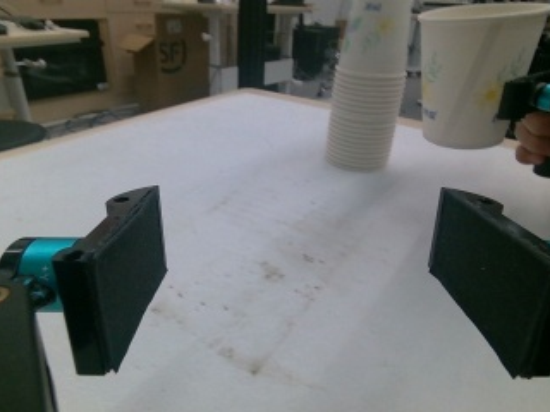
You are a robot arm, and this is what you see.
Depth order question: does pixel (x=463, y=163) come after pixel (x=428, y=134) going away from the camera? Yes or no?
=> Yes
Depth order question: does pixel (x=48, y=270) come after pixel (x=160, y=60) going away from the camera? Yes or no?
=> No
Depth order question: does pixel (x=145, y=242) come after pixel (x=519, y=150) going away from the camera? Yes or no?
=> No
